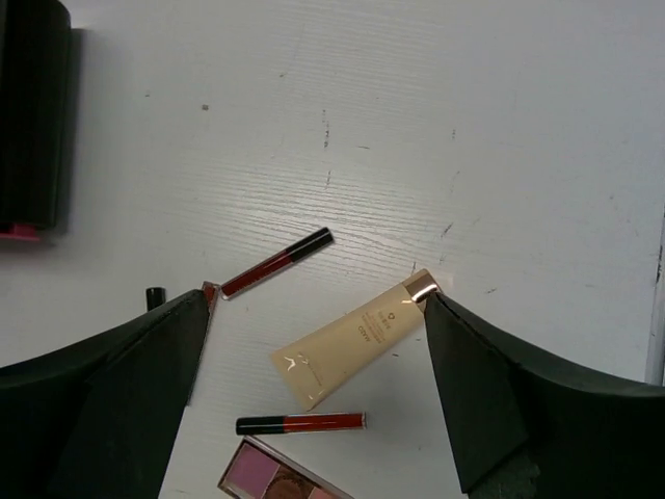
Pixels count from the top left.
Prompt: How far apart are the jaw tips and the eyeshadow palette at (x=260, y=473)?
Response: 24.5 cm

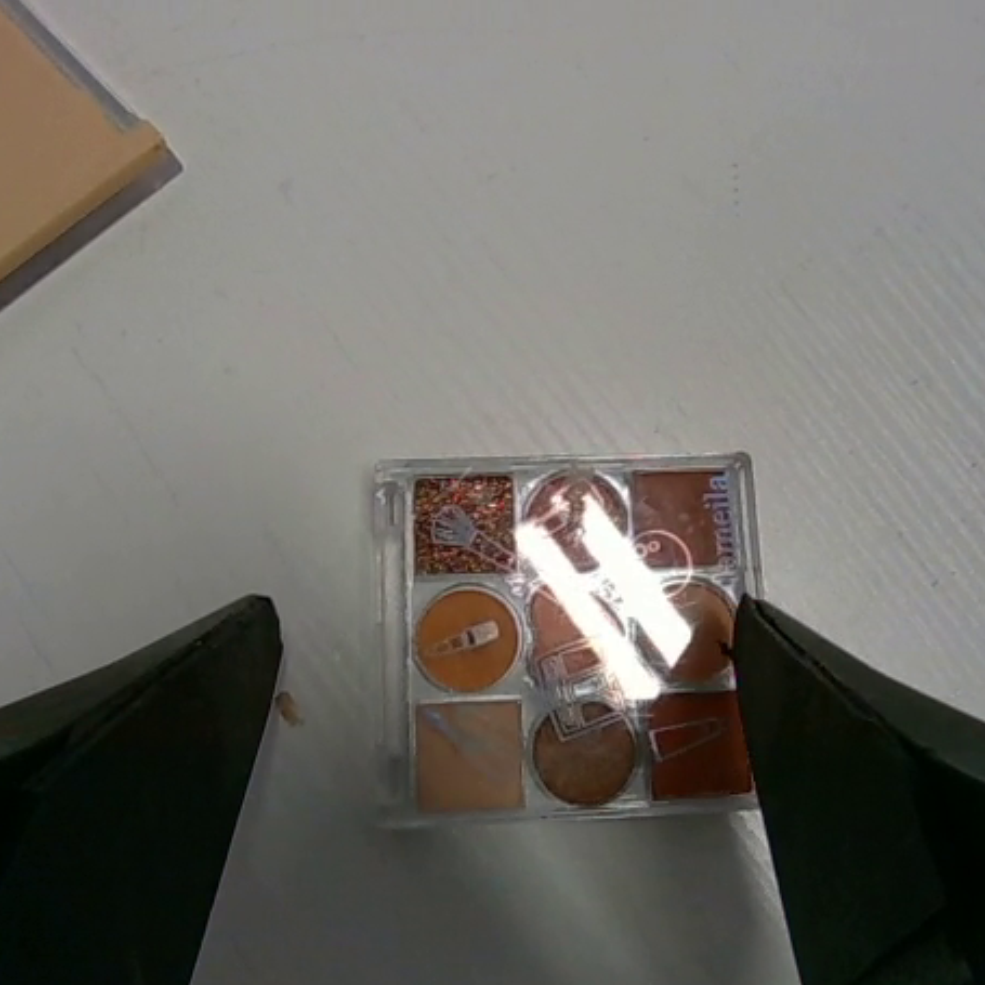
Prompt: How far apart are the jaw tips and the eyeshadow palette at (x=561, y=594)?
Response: 1.6 cm

